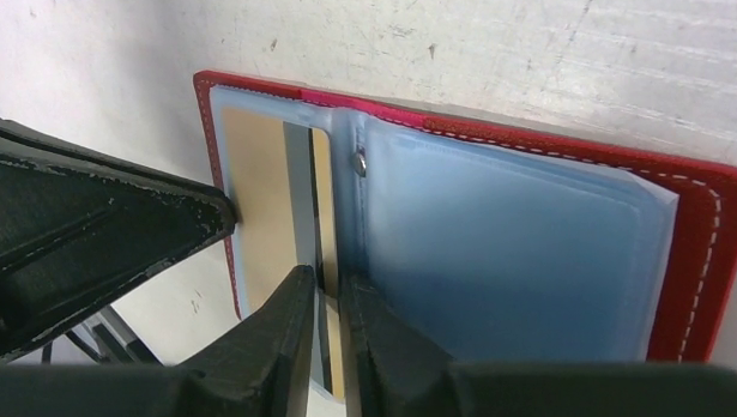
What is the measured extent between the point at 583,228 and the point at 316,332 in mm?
96

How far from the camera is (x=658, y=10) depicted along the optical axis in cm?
7.9

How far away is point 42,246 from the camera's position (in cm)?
14.6

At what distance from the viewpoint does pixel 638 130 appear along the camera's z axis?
3.43 inches

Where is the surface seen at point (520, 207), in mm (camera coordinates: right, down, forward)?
(29, 0, 101)

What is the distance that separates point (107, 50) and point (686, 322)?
240mm

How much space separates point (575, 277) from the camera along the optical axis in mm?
97

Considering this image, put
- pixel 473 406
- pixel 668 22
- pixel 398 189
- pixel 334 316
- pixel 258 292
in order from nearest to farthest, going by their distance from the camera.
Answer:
pixel 473 406 < pixel 668 22 < pixel 398 189 < pixel 334 316 < pixel 258 292

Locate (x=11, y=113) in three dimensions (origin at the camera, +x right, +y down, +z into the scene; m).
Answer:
(-0.310, -0.083, 0.431)

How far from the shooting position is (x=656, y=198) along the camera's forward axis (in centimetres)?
8.4

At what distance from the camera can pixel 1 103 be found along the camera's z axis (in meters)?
0.44

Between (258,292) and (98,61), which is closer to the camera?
(258,292)

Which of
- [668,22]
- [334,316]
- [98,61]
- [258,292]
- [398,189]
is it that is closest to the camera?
[668,22]

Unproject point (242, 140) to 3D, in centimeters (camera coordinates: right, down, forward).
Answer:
(-3.9, -2.1, 16.0)

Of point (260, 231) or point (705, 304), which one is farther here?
point (260, 231)

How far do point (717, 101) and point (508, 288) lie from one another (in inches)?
1.94

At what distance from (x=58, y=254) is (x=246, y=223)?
5.8 centimetres

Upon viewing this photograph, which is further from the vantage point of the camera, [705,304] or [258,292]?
[258,292]

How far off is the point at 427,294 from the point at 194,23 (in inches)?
4.59

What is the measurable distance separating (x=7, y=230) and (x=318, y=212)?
90 millimetres

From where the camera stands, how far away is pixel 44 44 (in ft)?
0.95

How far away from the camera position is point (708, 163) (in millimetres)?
82

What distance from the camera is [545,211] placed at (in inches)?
3.83
